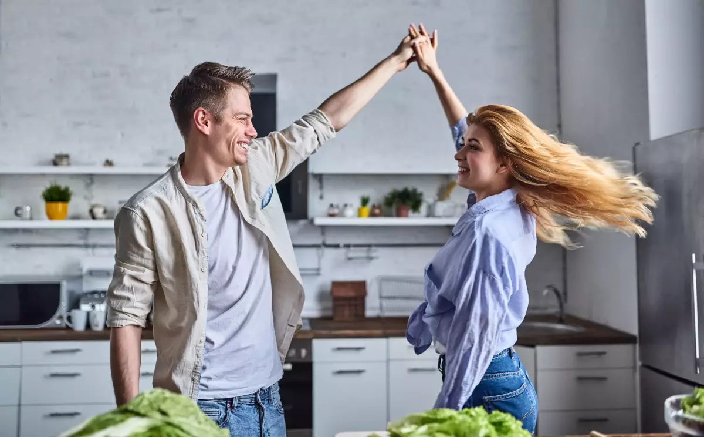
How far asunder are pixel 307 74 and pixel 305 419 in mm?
2267

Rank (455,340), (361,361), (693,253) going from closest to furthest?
(455,340) < (693,253) < (361,361)

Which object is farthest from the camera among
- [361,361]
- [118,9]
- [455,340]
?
[118,9]

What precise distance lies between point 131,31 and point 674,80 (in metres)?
3.39

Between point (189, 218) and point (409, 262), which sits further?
point (409, 262)

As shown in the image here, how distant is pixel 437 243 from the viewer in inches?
173

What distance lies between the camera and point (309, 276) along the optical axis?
4320 mm

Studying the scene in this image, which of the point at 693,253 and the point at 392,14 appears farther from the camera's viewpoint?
the point at 392,14

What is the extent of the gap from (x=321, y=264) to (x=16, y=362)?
1937 mm

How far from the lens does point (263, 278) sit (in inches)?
69.6

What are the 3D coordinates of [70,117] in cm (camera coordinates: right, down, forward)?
(-190, -68, 420)

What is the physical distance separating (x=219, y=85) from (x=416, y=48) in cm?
69

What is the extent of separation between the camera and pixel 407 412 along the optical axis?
3.61 m

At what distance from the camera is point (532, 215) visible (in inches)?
69.1

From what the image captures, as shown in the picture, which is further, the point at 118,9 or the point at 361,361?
the point at 118,9

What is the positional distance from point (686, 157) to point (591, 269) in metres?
1.41

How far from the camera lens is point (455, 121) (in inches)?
82.2

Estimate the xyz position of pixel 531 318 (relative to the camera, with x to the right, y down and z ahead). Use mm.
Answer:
(1229, 680, 4242)

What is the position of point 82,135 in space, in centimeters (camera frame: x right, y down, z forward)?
(-182, -56, 420)

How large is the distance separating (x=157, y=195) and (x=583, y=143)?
3163 mm

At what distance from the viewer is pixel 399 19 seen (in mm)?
4367

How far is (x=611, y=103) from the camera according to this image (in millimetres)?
3645

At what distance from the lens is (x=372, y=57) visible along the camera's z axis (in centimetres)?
434
